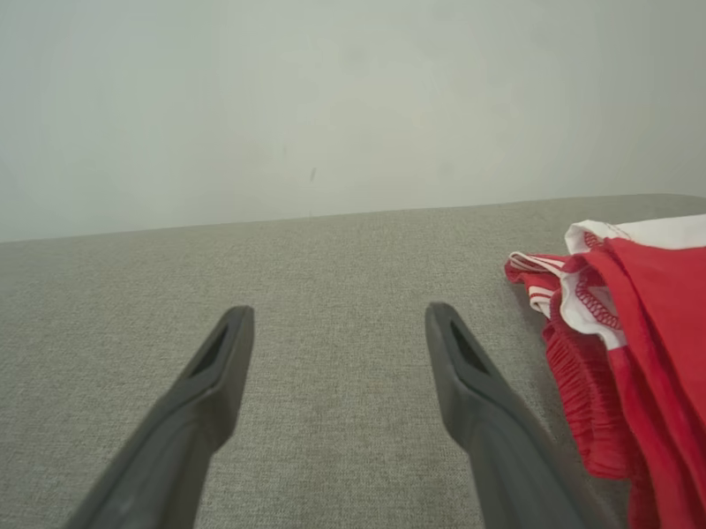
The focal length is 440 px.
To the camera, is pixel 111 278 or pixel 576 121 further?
pixel 576 121

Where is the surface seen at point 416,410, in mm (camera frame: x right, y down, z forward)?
(30, 71, 208)

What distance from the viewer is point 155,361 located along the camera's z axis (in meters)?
0.25

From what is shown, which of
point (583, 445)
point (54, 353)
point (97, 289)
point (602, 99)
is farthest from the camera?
point (602, 99)

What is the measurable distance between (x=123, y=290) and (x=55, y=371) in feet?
0.28

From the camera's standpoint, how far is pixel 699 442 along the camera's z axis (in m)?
0.13

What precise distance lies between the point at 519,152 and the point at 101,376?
51.2 cm

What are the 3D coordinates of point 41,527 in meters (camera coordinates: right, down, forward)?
(-0.135, 0.114, 0.179)

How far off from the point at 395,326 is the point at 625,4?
1.534 ft

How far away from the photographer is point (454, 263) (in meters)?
0.31

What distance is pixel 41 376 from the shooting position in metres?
0.25

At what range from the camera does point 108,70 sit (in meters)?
0.53

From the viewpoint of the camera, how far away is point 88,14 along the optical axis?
499 millimetres

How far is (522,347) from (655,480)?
10.8 cm

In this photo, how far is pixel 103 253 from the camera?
394mm

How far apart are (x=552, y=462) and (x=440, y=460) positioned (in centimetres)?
13.4

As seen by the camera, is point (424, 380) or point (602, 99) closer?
point (424, 380)

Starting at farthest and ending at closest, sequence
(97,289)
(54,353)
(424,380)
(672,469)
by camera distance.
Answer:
1. (97,289)
2. (54,353)
3. (424,380)
4. (672,469)

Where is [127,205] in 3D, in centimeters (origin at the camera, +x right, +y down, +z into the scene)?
(-32.2, -8.3, 61.6)

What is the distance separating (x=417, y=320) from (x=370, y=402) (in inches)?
2.59

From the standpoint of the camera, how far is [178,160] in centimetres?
58.0

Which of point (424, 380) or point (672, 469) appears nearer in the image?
point (672, 469)

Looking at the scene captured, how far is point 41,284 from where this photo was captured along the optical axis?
0.35 metres
